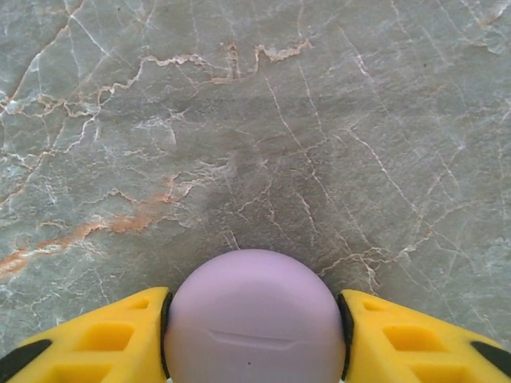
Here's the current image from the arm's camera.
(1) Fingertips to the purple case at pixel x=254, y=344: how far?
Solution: Estimated at 1.6cm.
